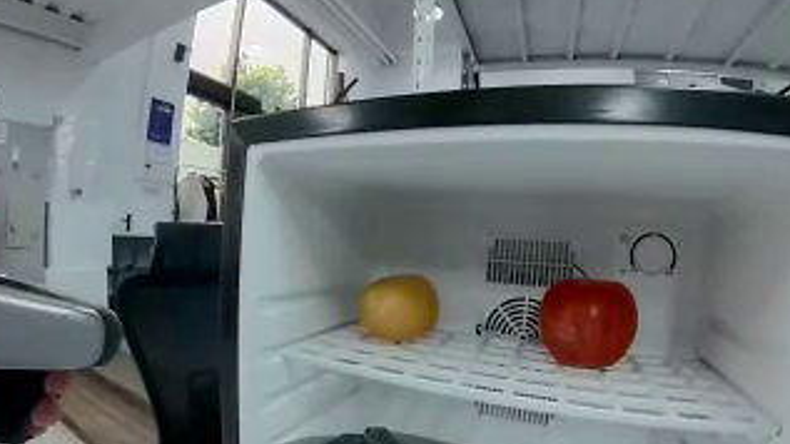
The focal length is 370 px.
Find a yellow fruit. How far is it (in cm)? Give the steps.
Pixel: (399, 308)
Edges: (360, 309), (437, 309)
Size in pixels = 437 - 360 = 77 px
True size ~ 6.7 cm
Distance = focal length * true size / size in pixels = 370 * 6.7 / 77 = 32.2 cm
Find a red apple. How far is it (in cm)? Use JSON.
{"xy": [586, 323], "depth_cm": 24.9}
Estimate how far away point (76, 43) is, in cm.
242.1
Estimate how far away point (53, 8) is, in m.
2.163
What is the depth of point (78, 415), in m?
1.707
